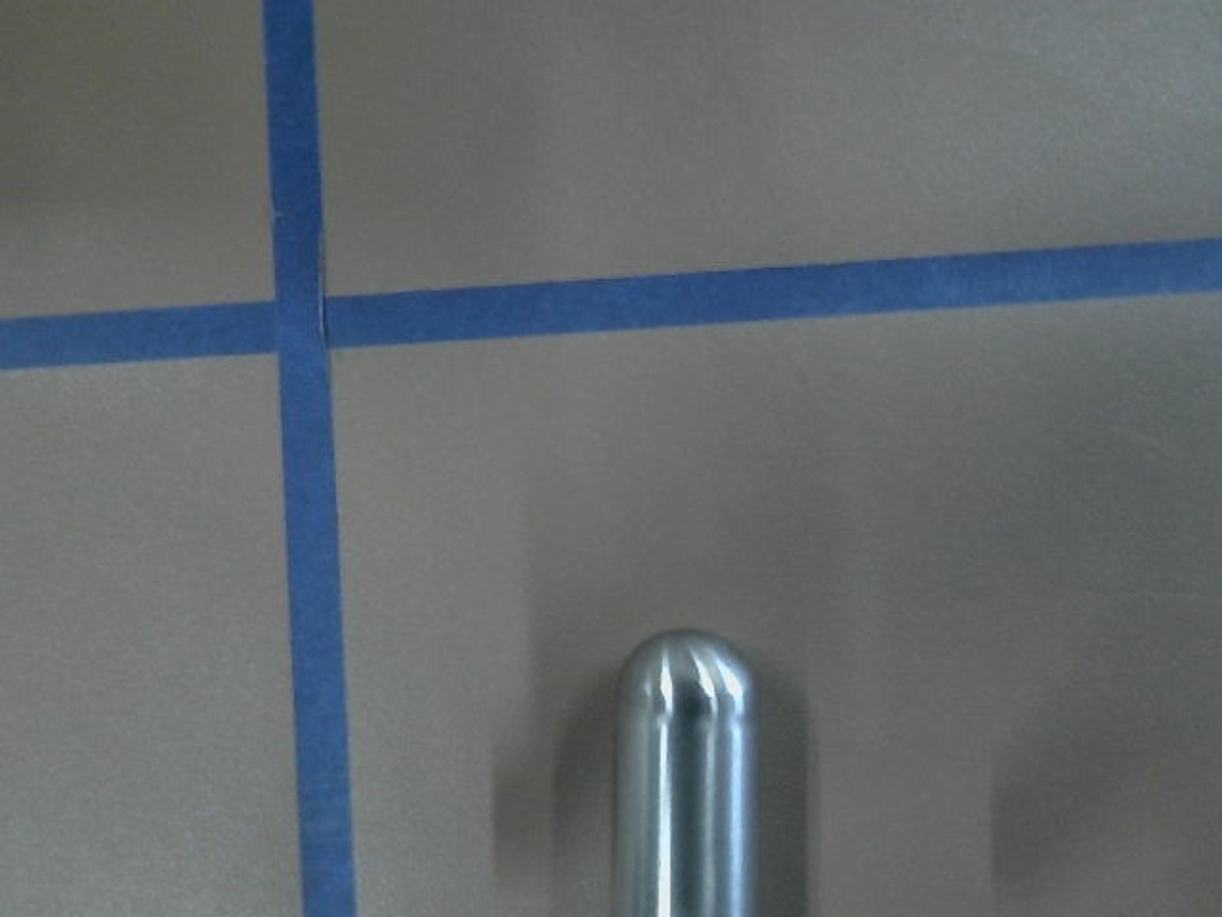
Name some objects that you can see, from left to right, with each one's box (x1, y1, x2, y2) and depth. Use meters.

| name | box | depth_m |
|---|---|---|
| blue tape | [0, 302, 275, 371] | 0.167 |
| blue tape | [263, 0, 355, 917] | 0.166 |
| blue tape | [327, 239, 1222, 348] | 0.161 |

